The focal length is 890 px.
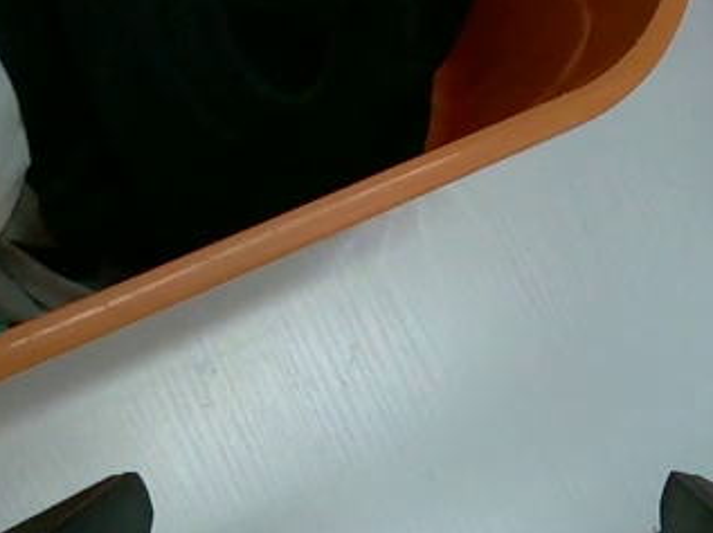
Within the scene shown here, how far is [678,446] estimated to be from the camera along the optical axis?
41.7 centimetres

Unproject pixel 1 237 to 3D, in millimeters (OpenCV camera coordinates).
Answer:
(-108, -8, 279)

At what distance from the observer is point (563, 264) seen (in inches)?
16.55

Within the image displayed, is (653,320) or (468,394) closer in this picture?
(468,394)

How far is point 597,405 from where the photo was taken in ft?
1.341

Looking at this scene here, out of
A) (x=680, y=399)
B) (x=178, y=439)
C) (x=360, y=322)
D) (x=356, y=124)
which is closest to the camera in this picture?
(x=356, y=124)

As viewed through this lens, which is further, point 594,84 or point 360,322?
point 360,322

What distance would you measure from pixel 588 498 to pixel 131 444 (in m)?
0.206

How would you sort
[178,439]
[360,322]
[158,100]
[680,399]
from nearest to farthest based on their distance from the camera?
[158,100]
[178,439]
[360,322]
[680,399]

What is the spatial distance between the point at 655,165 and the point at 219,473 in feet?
0.869

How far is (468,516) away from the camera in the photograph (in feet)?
1.239

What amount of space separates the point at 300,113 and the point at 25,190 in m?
0.089

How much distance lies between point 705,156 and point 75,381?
328 mm

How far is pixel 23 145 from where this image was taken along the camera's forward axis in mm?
261

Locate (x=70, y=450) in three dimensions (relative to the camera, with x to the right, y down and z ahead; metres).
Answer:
(-0.109, 0.071, 0.338)

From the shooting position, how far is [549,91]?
29.2 cm

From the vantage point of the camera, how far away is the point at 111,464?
34.1 centimetres

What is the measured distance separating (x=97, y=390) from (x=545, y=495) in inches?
7.87

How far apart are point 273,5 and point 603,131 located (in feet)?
0.809

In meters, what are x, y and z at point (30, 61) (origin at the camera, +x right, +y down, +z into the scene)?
(-0.088, -0.054, 0.254)

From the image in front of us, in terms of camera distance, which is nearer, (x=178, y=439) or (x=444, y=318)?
(x=178, y=439)

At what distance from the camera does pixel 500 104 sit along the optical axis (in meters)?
0.336

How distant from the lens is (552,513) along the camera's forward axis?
0.389 m
